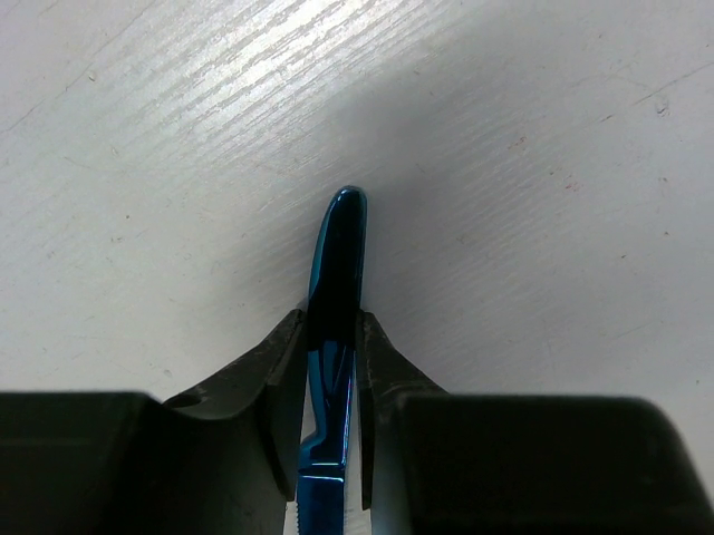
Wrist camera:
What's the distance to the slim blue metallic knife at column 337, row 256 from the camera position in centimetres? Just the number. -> 13.8
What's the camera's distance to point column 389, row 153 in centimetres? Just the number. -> 12.9
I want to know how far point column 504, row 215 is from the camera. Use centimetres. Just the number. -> 13.5
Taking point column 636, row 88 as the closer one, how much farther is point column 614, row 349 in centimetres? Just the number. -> 3.3
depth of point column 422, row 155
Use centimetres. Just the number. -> 12.9
